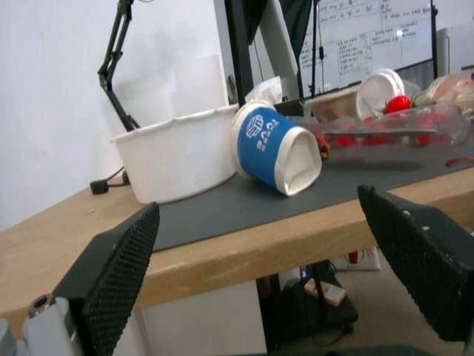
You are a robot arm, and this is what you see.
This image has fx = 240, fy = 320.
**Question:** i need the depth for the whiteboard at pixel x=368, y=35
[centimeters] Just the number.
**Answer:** 248.3

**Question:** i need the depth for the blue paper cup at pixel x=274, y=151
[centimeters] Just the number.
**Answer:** 27.1

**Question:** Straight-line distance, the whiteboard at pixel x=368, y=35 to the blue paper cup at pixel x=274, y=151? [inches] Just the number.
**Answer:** 110.6

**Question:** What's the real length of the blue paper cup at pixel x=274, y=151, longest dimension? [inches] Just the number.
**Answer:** 4.9

